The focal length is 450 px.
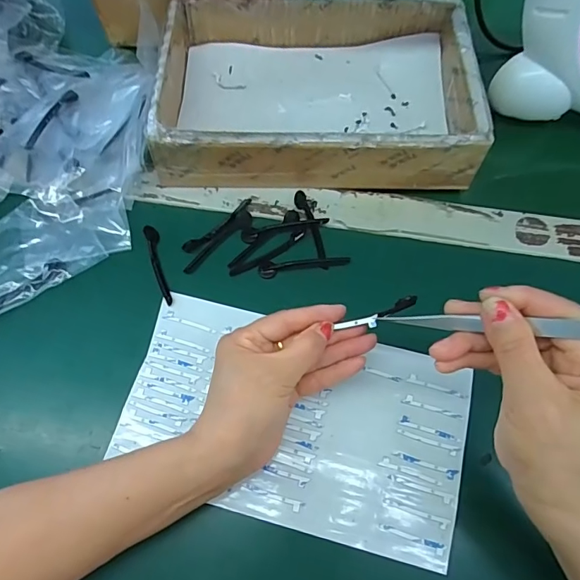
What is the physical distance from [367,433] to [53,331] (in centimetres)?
25.3

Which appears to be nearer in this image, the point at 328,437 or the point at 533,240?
the point at 328,437

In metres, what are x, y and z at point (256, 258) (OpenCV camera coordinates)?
(-0.028, -0.025, 0.374)

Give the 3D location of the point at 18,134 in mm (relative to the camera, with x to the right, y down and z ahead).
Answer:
(-241, -136, 397)

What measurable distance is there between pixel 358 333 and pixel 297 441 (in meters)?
0.091

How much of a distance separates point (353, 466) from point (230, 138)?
0.863ft

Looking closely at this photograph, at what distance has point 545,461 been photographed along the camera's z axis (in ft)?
0.708

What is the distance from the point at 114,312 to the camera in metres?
0.350

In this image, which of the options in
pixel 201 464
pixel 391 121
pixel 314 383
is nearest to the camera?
pixel 201 464

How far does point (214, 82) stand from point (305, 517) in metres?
0.390

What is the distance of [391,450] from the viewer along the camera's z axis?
313mm

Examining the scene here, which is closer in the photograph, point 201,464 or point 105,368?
point 201,464

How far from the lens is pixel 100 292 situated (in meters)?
0.356

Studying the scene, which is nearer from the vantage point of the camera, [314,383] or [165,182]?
[314,383]

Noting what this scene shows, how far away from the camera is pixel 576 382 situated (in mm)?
217

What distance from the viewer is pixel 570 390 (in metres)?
0.217

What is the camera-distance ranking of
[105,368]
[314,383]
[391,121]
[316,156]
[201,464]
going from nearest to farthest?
[201,464] → [314,383] → [105,368] → [316,156] → [391,121]

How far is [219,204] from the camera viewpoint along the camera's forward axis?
0.397 m

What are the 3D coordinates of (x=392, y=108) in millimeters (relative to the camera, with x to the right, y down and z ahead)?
(94, -165, 429)

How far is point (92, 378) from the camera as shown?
328 mm

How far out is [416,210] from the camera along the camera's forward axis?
39.6 centimetres

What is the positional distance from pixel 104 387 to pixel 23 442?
0.068 m

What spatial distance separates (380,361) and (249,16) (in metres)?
0.349
